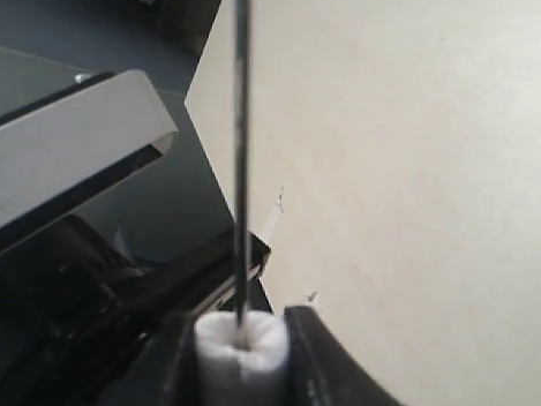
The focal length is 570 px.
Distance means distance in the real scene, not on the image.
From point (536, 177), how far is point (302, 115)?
0.812ft

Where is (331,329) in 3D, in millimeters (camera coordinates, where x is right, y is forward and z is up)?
(42, 394, -87)

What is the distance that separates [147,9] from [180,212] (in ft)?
2.27

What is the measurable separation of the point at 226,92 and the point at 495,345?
47.6cm

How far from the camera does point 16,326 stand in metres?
0.16

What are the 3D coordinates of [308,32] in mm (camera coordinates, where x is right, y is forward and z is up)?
(34, 521, 155)

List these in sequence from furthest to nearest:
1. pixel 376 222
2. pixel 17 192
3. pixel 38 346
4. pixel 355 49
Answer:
1. pixel 355 49
2. pixel 376 222
3. pixel 38 346
4. pixel 17 192

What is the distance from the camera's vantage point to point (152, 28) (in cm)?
187.2

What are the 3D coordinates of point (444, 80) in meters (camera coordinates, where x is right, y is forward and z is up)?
(0.104, 0.348, 0.073)

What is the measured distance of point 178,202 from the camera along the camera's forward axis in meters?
1.73

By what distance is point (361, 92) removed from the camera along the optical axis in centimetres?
42.4

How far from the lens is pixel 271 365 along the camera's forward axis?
10.1 centimetres

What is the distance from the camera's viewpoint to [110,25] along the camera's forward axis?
1817 mm

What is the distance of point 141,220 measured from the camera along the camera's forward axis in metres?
1.72

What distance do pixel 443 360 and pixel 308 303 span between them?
13.8cm

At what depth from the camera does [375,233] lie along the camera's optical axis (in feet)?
1.23

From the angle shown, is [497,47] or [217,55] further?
[217,55]

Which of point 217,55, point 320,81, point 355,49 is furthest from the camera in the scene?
point 217,55

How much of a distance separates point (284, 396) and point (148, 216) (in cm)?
166.4

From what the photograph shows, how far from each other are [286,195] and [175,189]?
125.9 cm

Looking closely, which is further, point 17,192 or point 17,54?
point 17,54

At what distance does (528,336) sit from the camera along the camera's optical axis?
10.39 inches

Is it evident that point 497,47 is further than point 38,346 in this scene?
Yes
